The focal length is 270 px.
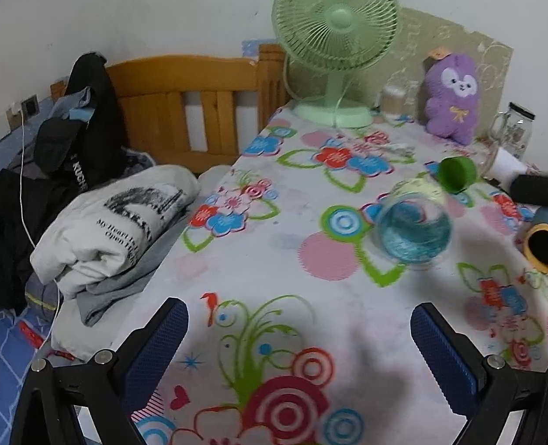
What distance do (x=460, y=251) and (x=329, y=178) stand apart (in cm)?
19.1

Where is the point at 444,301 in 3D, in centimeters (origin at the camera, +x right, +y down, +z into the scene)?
(15.2, 7.2, 19.9)

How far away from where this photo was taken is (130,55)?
63.1cm

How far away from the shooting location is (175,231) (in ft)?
1.533

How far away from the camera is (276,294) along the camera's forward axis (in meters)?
0.214

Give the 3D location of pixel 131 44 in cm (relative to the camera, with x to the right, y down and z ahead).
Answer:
(-45.4, -54.3, 60.7)

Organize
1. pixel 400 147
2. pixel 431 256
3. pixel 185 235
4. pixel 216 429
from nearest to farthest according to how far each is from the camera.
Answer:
pixel 216 429 → pixel 431 256 → pixel 185 235 → pixel 400 147

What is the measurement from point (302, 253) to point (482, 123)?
2.148 feet

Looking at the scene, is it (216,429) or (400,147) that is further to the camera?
(400,147)

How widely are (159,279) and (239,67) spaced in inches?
22.07

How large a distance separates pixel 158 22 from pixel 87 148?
15.98 inches

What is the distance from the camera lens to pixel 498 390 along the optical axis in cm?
4.3

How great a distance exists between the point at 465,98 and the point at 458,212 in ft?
1.101

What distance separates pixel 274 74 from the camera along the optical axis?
57.0 cm

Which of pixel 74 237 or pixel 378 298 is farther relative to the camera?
pixel 74 237

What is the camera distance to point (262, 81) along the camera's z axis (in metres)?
0.588

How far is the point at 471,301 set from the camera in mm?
195

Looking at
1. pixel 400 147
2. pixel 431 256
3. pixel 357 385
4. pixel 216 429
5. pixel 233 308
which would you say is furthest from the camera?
pixel 400 147

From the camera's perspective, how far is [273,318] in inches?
7.79

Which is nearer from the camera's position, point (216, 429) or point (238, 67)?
point (216, 429)

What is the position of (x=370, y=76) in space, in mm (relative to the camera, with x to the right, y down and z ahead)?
(227, -358, 553)

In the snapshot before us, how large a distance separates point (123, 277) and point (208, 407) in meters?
0.294

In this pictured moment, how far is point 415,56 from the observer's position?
483mm
